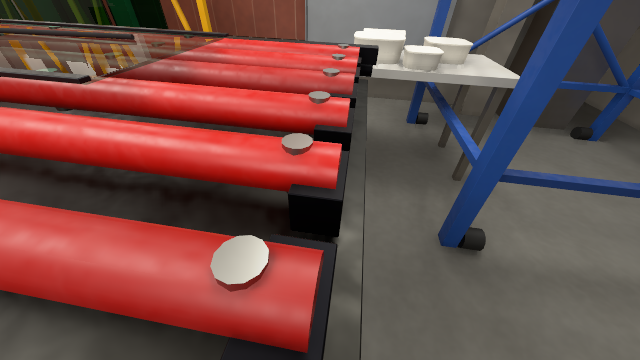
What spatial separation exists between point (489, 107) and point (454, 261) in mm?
920

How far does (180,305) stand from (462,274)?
134.7 cm

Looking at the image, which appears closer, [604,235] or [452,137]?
[604,235]

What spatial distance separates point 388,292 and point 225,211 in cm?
100.9

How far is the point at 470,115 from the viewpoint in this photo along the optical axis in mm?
2716

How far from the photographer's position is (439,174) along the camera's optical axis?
181.5cm

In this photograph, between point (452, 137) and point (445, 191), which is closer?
point (445, 191)

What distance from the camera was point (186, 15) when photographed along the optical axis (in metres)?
2.807

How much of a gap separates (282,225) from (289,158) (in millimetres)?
88

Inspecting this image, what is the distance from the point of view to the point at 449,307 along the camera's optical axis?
3.442ft

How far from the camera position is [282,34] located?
276.6 cm

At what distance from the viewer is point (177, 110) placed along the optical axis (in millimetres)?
414

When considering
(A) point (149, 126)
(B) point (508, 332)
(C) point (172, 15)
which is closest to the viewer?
(A) point (149, 126)

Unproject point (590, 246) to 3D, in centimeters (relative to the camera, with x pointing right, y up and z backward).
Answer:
(149.8, -36.8, -133.1)

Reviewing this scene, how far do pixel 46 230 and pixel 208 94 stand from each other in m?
0.294

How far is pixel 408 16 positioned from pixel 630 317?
2.711 m

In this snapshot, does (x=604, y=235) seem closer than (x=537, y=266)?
No

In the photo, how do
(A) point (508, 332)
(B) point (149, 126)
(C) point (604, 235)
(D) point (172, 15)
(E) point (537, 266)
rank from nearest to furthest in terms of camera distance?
1. (B) point (149, 126)
2. (A) point (508, 332)
3. (E) point (537, 266)
4. (C) point (604, 235)
5. (D) point (172, 15)

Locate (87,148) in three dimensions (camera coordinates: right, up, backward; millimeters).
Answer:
(-282, 38, -291)

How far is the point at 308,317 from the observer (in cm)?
13.9

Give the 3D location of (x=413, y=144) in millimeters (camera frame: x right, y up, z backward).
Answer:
(840, 319, -2160)

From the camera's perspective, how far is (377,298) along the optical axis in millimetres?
1070

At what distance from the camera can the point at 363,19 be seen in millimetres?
2536
